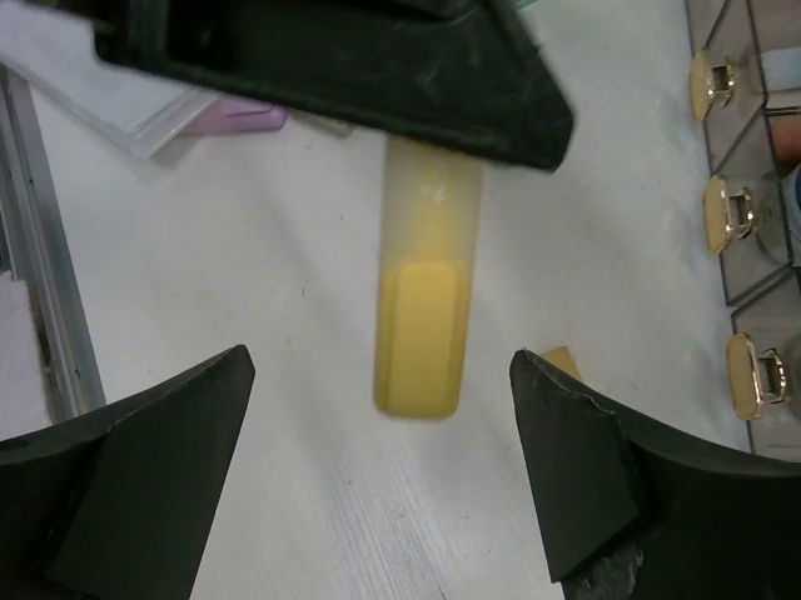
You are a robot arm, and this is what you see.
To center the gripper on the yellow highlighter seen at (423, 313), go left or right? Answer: Right, I think.
